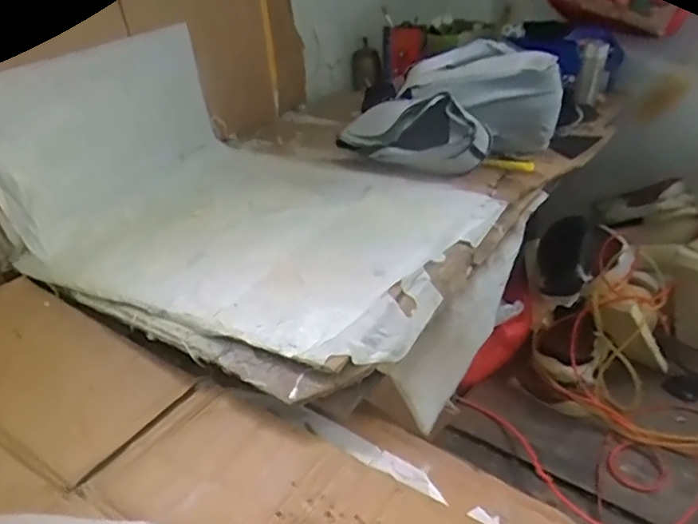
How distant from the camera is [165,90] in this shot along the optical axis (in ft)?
4.38

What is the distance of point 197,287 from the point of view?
3.232 feet

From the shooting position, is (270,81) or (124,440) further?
(270,81)

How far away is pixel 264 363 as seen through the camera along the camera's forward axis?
85.7cm

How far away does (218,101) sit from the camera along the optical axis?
5.172ft

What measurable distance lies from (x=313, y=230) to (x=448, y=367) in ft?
1.15

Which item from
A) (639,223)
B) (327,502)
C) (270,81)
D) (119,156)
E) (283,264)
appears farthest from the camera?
(639,223)

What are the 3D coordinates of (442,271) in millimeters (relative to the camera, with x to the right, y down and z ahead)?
(157, 15, 1007)

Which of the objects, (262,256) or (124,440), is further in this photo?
(262,256)

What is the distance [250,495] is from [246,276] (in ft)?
1.20

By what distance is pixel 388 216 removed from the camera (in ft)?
3.68

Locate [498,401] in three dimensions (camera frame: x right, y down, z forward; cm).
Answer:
(43.2, 40.3, 174.0)

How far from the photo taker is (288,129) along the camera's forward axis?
1589mm

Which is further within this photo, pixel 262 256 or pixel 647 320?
pixel 647 320

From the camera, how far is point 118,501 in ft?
2.45

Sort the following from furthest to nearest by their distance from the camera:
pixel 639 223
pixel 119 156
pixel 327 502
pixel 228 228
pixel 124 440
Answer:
1. pixel 639 223
2. pixel 119 156
3. pixel 228 228
4. pixel 124 440
5. pixel 327 502

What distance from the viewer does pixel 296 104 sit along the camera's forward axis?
1.67 metres

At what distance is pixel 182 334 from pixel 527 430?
104.8 cm

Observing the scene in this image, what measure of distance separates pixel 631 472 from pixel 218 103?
1.40 meters

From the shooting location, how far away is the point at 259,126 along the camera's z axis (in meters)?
1.64

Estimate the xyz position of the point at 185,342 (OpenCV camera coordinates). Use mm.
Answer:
(-247, 121, 905)

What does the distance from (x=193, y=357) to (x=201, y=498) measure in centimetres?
21.1

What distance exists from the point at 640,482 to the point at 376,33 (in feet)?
4.73
